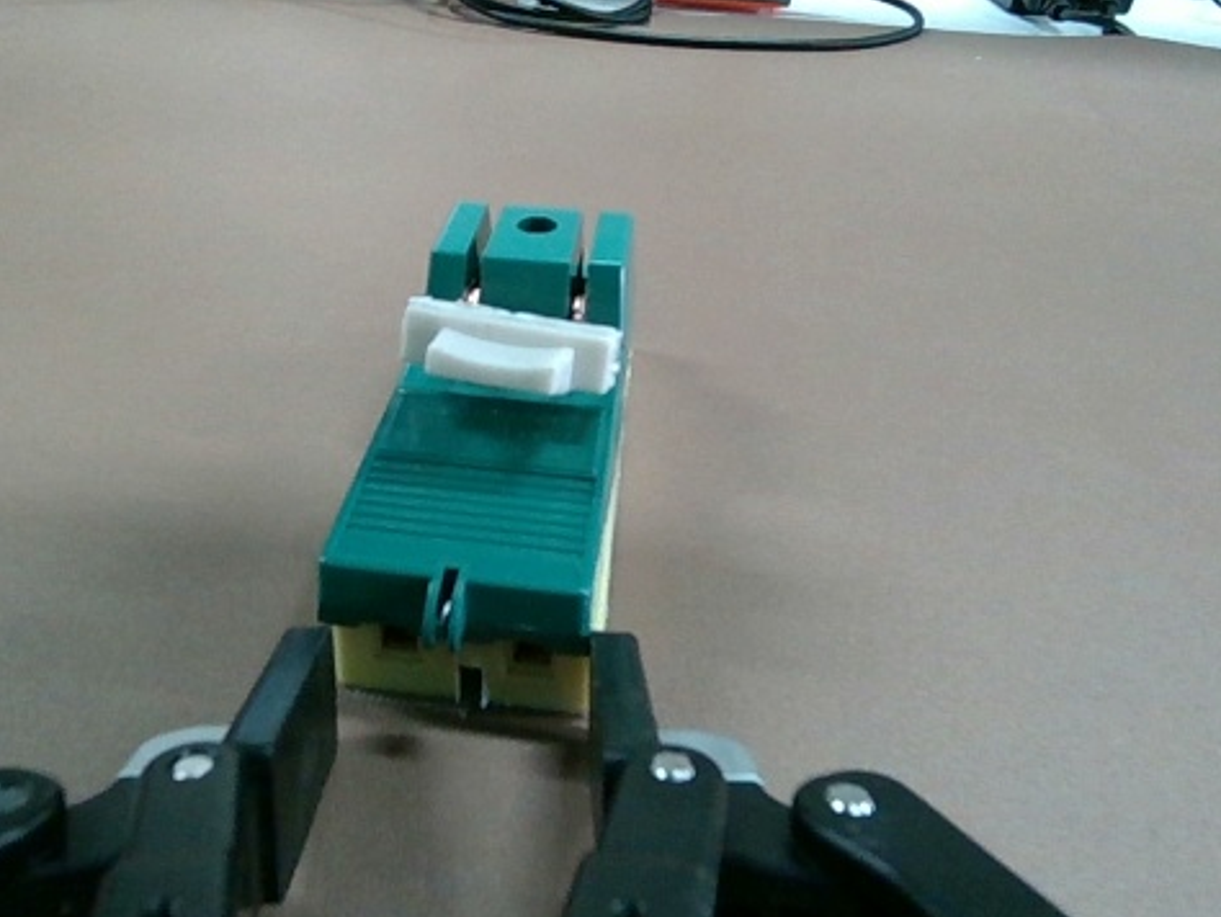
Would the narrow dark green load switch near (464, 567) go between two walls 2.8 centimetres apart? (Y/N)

N

